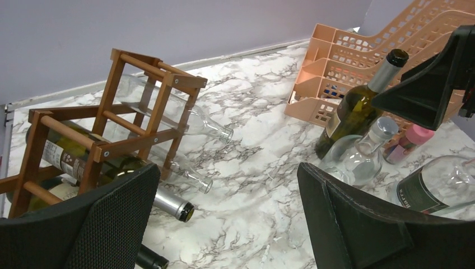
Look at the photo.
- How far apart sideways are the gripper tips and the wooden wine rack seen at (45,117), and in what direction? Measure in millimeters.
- Left 260 mm
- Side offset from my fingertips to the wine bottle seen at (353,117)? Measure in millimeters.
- Right 218 mm
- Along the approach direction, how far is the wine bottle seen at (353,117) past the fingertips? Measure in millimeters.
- About 229 mm
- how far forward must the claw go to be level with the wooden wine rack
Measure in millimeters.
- About 154 mm
